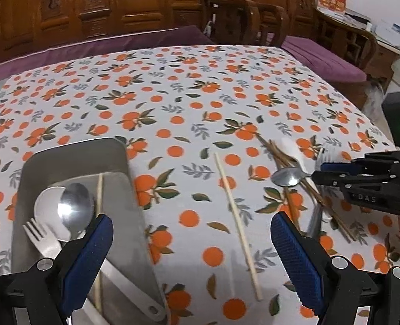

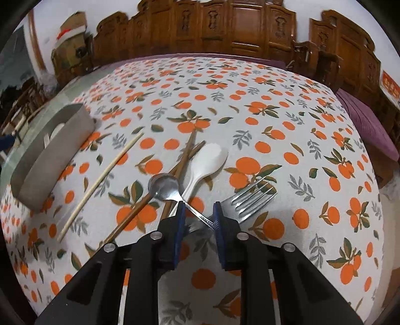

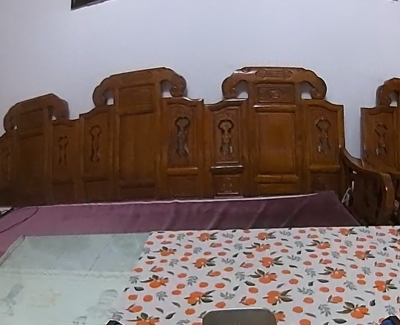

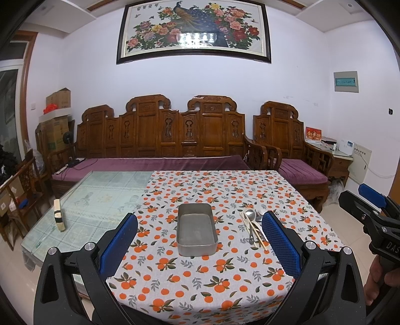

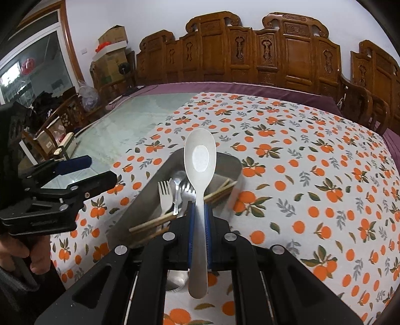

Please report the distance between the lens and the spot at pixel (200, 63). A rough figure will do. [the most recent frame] Looks like 1151 millimetres.
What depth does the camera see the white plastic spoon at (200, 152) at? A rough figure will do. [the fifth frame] 150 millimetres from the camera.
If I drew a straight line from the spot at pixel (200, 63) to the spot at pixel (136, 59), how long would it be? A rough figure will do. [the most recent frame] My estimate is 959 millimetres.
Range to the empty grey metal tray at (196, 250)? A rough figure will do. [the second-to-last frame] I'd say 398 millimetres.
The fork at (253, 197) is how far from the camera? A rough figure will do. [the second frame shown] That's 142 millimetres.
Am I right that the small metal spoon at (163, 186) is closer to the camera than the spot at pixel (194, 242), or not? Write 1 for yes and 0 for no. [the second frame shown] 0
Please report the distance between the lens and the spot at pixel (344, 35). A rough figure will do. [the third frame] Close to 1426 millimetres.
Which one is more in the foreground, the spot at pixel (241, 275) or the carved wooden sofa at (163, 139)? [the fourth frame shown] The spot at pixel (241, 275), it seems.
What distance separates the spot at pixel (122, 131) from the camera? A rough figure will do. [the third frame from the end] Depth: 1630 millimetres.
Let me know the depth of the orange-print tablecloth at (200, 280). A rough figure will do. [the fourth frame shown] About 332 millimetres.
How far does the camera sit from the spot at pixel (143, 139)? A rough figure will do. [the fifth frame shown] About 425 millimetres from the camera.
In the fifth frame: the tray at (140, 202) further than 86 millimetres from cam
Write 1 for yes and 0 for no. 1
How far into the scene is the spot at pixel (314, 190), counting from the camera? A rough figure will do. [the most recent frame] Its depth is about 217 millimetres.
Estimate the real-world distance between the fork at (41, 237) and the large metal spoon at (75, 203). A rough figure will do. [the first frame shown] My estimate is 53 millimetres.
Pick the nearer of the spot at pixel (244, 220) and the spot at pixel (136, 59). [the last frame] The spot at pixel (244, 220) is closer.
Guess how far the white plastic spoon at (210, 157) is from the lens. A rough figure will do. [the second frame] Close to 160 millimetres.
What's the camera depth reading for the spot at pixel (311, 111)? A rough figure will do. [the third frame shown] 1487 millimetres, roughly.
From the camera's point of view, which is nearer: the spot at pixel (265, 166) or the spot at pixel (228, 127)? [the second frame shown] The spot at pixel (265, 166) is closer to the camera.
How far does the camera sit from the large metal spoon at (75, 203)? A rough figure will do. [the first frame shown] Approximately 207 millimetres.
